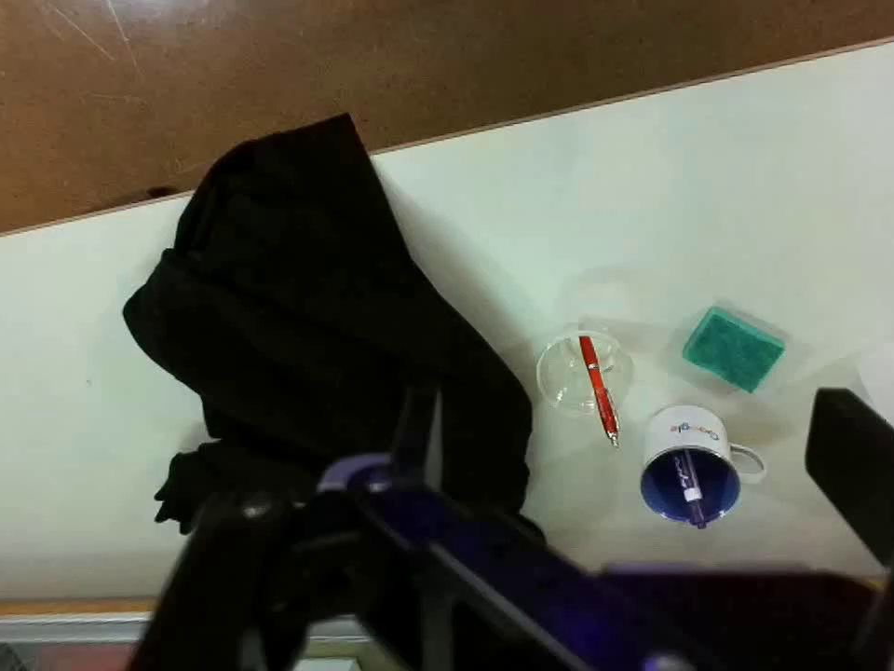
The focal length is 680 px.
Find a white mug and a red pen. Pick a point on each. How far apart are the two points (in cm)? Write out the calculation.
White mug: pixel (683, 431), depth ≈ 69.4 cm
Red pen: pixel (598, 386), depth ≈ 68.2 cm
Difference in the image plane ≈ 10.0 cm
Depth difference = 69.4 − 68.2 = 1.2 cm
Distance = √(difference in the image plane² + depth difference²) = √(10.0² + 1.2²) = 10.1 cm
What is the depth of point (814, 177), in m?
0.611
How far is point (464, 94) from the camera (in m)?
1.413
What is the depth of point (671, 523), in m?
0.814
